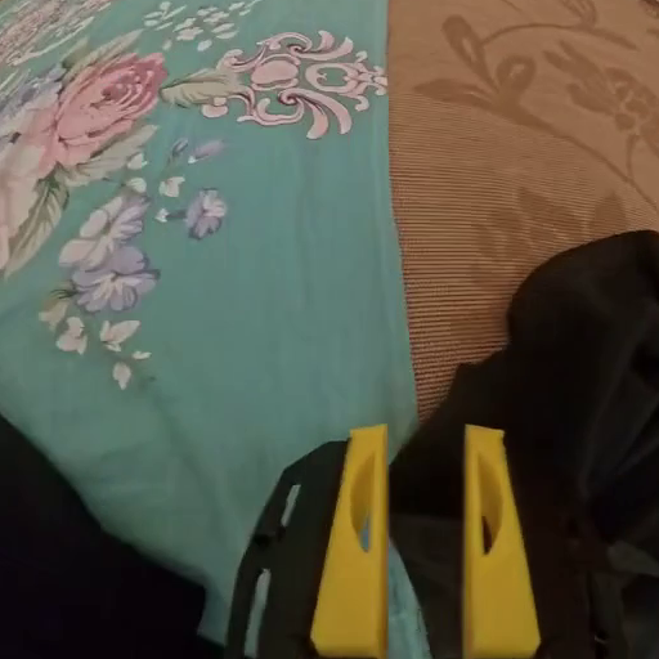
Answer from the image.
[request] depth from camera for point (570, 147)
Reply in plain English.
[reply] Looks like 292 millimetres.
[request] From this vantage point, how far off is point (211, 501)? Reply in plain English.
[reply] 199 millimetres or so.
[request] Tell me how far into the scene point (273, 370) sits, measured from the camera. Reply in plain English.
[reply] I'd say 221 millimetres.
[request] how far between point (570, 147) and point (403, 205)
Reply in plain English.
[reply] Just about 200 millimetres.
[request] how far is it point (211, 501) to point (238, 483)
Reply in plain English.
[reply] That's roughly 21 millimetres.
